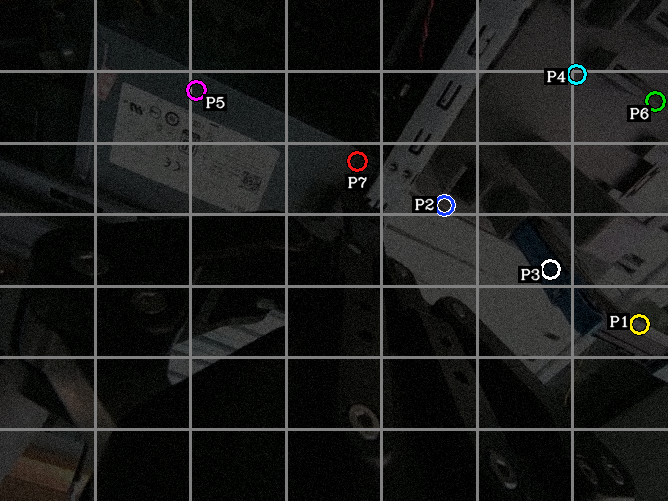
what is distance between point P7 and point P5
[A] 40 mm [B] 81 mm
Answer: [B] 81 mm
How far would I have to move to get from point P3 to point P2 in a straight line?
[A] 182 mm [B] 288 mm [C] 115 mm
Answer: [C] 115 mm
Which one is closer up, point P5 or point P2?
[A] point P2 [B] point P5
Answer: [B] point P5
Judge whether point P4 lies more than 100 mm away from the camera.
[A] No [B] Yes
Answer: [B] Yes
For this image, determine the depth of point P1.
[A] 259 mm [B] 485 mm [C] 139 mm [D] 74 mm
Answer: [A] 259 mm
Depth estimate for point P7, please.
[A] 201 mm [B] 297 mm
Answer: [A] 201 mm
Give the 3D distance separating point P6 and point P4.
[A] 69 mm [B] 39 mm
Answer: [A] 69 mm
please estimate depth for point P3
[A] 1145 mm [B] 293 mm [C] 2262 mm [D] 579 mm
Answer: [B] 293 mm
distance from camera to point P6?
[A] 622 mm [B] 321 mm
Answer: [B] 321 mm
